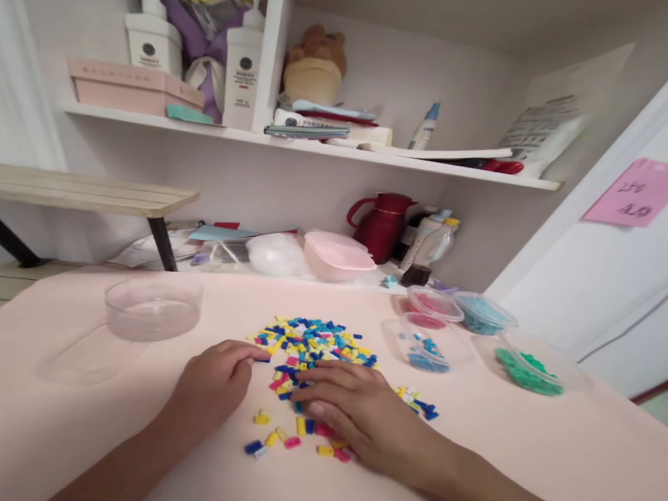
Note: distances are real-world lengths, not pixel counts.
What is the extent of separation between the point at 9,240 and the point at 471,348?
794 millimetres

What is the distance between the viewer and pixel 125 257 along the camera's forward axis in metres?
0.50

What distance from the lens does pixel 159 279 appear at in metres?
0.38

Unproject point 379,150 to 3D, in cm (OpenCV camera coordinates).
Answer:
(7.4, -22.4, 47.3)

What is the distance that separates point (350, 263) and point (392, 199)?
12.26 inches

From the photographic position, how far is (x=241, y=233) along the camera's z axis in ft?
2.62

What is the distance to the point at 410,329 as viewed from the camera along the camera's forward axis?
46.7 cm

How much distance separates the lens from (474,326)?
518 millimetres

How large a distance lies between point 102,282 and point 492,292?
0.74 m

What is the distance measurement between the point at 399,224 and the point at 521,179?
318 mm

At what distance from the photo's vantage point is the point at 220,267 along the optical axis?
0.52 meters

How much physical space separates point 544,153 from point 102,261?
0.88 m

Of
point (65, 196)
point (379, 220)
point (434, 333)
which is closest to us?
point (65, 196)

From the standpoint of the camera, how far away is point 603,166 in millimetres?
516

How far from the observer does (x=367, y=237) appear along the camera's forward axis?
815mm

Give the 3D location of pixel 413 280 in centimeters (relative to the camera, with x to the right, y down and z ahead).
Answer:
(19.6, 10.0, 68.9)

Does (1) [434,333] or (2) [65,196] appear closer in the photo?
(2) [65,196]

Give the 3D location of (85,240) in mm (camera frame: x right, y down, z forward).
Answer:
(-469, -28, 435)

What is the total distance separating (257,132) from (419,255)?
1.852ft

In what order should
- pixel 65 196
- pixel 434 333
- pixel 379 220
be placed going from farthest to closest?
pixel 379 220
pixel 434 333
pixel 65 196

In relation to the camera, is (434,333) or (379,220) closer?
(434,333)

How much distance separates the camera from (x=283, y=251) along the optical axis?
61.6cm
